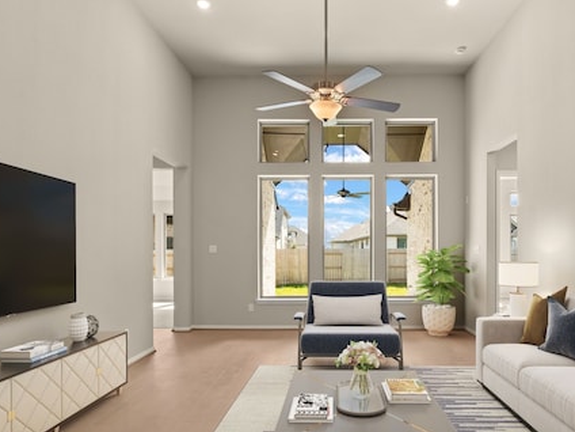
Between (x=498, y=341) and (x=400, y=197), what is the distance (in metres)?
3.87

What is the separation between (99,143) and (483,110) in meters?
4.91

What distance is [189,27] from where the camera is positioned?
6.03m

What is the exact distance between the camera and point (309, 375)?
3.38m

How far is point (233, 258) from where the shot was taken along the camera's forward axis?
24.3 ft

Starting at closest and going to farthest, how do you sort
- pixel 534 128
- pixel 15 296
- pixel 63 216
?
pixel 15 296 → pixel 63 216 → pixel 534 128

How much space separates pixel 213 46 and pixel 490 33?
3.66m

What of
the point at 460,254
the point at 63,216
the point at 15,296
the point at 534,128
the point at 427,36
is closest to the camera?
the point at 15,296

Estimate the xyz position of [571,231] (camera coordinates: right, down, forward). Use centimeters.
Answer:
(257, 14, 395)

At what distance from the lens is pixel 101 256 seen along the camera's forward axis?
4.58 meters

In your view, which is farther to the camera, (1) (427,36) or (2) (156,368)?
(1) (427,36)

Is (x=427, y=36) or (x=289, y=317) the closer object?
(x=427, y=36)

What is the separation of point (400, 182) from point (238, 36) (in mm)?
3316

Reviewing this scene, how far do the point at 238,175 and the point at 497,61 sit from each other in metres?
4.08

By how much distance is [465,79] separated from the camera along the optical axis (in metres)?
7.18

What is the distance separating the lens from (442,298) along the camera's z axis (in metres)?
6.52

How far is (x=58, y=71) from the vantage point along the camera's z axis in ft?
13.1

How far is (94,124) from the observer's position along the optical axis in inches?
179

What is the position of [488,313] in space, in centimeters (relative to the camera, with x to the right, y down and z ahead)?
(279, 134, 609)

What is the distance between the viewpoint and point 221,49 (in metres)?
6.62

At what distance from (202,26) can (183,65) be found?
1.31 meters

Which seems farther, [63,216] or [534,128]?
[534,128]

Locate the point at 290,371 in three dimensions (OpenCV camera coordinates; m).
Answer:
(0.04, 1.61, 4.67)
